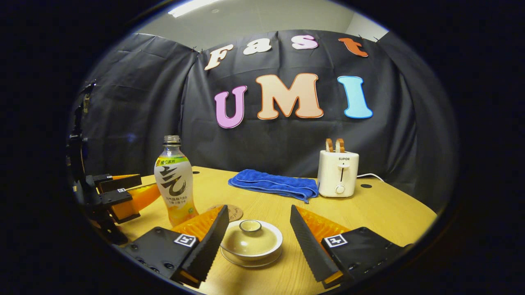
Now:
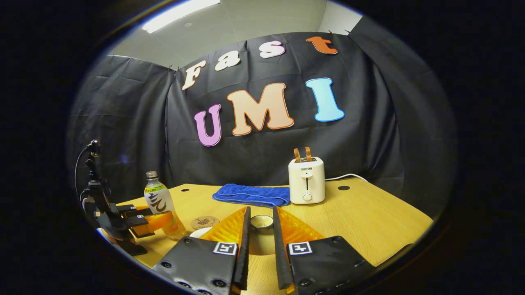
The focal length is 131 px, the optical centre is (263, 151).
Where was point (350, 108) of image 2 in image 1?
[377, 109]
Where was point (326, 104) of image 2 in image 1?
[356, 101]
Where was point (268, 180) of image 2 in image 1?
[287, 171]
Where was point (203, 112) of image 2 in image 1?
[226, 93]
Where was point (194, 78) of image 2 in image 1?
[219, 59]
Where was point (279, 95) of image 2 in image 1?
[311, 85]
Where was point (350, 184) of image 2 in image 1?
[371, 183]
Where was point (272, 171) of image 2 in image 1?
[292, 162]
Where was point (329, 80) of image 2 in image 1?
[360, 79]
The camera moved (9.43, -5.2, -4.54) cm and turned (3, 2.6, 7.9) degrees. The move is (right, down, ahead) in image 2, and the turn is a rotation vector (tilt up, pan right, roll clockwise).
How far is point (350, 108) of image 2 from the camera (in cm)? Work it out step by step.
In image 1: (377, 109)
Lens distortion: too large to triangulate
Depth by eye ≈ 57.0 cm
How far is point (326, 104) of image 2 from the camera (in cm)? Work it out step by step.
In image 1: (356, 101)
Lens distortion: too large to triangulate
Depth by eye ≈ 64.0 cm
